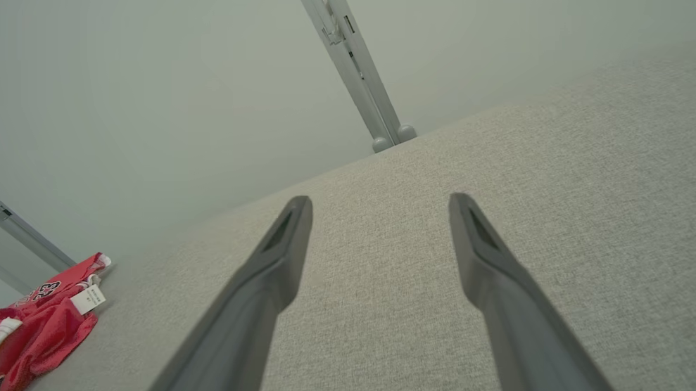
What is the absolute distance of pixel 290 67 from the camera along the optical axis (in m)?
0.701

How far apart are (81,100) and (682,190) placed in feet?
3.202

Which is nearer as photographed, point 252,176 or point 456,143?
point 456,143

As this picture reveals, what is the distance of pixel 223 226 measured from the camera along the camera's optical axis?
1.598 feet

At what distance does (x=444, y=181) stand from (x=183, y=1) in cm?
61.6

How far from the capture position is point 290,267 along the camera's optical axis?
0.288 feet

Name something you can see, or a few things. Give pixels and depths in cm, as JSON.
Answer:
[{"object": "garment", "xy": [23, 340], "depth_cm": 41.5}]

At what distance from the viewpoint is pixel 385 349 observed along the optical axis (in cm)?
22.6

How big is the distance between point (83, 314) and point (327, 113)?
1.747 ft

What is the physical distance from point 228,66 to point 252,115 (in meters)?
0.111

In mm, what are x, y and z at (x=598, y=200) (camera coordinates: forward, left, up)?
(234, -178, -4)

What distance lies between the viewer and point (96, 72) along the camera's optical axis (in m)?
0.713

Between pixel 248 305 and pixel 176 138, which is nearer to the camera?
pixel 248 305

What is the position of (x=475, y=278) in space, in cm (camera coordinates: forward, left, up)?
(8.6, -3.2, -2.1)

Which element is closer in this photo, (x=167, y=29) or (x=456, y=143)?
(x=456, y=143)

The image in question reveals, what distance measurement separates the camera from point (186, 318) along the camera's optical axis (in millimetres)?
351

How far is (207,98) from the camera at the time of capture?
2.423 ft

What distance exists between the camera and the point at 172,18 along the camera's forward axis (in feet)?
2.146
